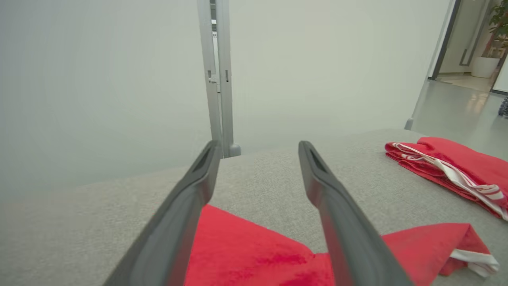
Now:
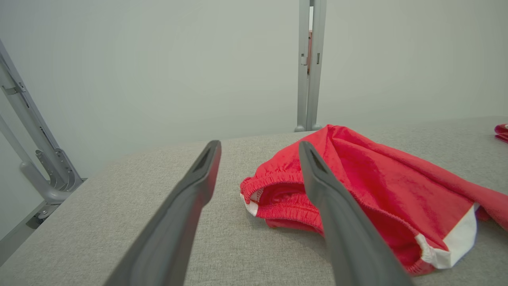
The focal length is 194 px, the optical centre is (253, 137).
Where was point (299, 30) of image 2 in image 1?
[202, 45]
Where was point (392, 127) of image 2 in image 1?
[296, 150]
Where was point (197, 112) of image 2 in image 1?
[79, 140]
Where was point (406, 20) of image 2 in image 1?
[308, 41]
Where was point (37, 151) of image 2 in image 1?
out of view
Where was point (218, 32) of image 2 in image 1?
[98, 41]
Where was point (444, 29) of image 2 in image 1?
[341, 50]
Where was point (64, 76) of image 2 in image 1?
out of view
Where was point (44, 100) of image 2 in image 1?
out of view
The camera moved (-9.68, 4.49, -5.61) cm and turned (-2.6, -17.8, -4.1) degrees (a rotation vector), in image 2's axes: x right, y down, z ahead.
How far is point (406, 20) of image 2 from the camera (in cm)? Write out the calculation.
Match in image 1: (308, 41)
Lens distortion: too large to triangulate
Estimated depth ≈ 59.1 cm
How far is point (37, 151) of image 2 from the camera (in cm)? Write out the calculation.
Match in image 1: out of view, so can't triangulate
Estimated depth ≈ 75.1 cm
